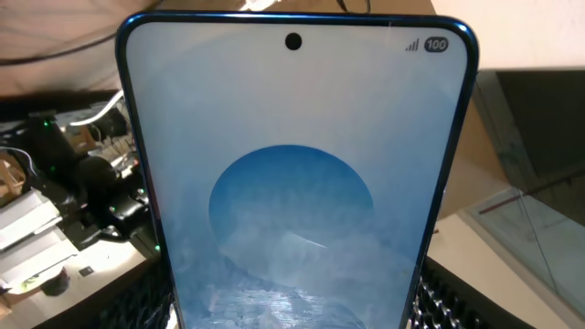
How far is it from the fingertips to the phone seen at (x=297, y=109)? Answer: 5.4 cm
